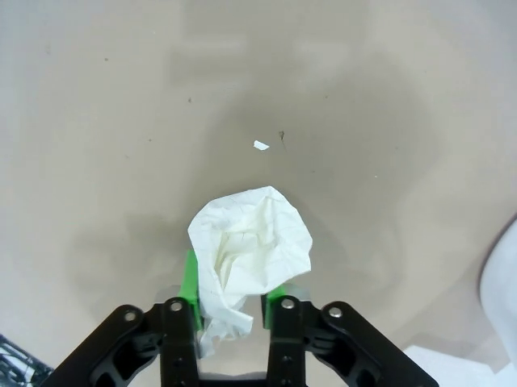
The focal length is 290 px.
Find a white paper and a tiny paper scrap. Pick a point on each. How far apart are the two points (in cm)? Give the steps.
White paper: pixel (252, 241), depth ≈ 12.3 cm
Tiny paper scrap: pixel (257, 144), depth ≈ 13.0 cm
Offset in the image plane ≈ 4.2 cm
Depth offset = 13.0 − 12.3 = 0.7 cm
Total distance = √(offset in the image plane² + depth offset²) = √(4.2² + 0.7²) = 4.3 cm
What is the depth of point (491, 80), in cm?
10.7
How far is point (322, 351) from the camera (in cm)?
9.8
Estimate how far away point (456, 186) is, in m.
0.136
